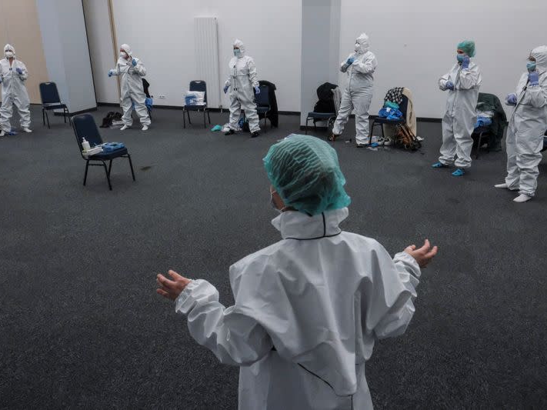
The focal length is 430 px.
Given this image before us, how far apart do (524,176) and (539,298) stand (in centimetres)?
196

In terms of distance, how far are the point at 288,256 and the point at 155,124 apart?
24.0 feet

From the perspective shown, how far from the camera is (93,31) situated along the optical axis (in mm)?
8824

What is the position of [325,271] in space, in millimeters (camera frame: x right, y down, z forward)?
(114, 146, 947)

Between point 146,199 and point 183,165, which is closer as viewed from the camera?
point 146,199

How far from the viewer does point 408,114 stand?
19.7 feet

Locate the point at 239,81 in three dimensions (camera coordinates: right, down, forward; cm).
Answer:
(-53, -194, 677)

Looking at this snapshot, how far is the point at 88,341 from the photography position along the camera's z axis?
2.24 metres

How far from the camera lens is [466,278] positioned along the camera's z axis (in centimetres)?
279

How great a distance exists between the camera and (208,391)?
192cm

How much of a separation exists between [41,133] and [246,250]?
5.44m

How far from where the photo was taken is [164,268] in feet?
9.73

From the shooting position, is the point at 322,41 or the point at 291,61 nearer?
the point at 322,41

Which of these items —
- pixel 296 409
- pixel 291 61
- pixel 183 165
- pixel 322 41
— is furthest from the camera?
pixel 291 61

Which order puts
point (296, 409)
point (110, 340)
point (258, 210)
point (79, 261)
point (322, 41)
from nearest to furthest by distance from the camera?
point (296, 409)
point (110, 340)
point (79, 261)
point (258, 210)
point (322, 41)

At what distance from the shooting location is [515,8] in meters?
6.65

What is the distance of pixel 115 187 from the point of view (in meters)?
4.57

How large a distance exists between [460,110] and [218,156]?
3031 millimetres

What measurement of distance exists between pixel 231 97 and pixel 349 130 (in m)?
2.03

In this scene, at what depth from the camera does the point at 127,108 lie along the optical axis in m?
7.30

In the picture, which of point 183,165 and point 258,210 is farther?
point 183,165

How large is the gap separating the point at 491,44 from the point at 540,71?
139 inches

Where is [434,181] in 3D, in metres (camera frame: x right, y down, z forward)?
(1.79, -0.27, 4.75)
